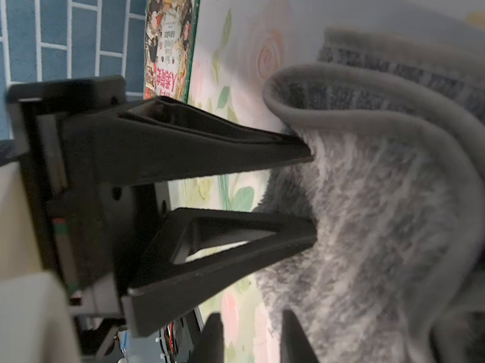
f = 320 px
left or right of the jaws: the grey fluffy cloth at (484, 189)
The grey fluffy cloth at (484, 189)? right.
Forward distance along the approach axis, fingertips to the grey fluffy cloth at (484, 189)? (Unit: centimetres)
Something like 0.6 cm.
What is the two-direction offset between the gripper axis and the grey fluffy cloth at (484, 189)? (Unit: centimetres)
It's 6.1 cm to the right and 4.1 cm up in the gripper's frame.
